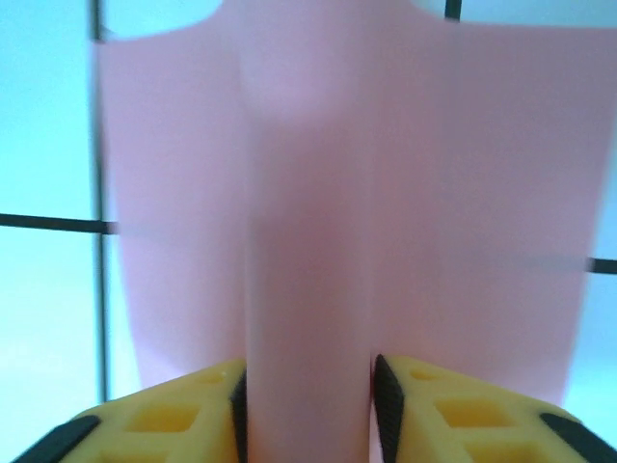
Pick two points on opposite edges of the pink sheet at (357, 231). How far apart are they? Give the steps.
Physical size ≈ 13.5 cm
Edge pixels: (120, 231), (591, 231)
Size in the image = 591 − 120 = 471 px
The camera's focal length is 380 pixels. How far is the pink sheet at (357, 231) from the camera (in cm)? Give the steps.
Depth = focal length × physical size / size in the image = 380 × 13.5 / 471 = 10.9 cm
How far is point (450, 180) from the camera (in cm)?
10.3
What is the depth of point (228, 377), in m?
0.078
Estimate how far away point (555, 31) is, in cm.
9.5
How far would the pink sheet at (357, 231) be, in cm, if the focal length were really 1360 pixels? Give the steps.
Depth = focal length × physical size / size in the image = 1360 × 13.5 / 471 = 39.0 cm
